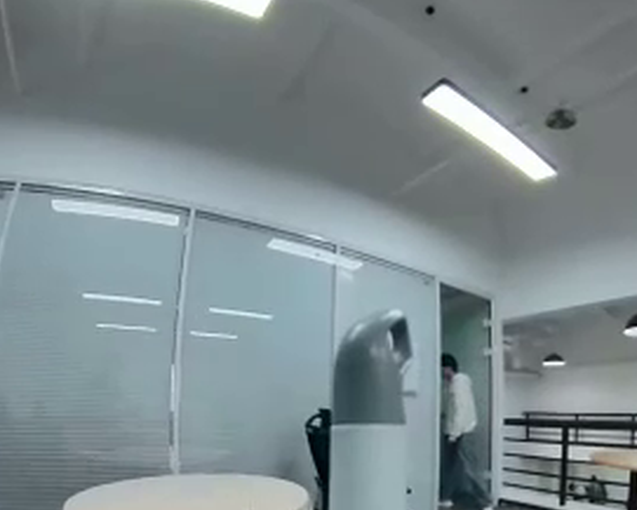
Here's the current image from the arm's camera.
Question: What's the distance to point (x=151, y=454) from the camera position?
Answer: 1.75 metres.

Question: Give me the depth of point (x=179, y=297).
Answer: 2.18 metres.

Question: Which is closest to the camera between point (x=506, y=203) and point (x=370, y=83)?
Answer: Point (x=370, y=83).

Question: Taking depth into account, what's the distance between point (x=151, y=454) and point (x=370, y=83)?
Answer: 3.00 metres.

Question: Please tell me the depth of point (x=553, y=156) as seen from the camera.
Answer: 3.21 metres.

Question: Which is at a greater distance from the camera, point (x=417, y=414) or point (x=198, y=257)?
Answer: Point (x=417, y=414).

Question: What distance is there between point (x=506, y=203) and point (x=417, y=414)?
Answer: 2.73 metres.

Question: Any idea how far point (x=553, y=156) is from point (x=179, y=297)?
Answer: 3.49 metres.

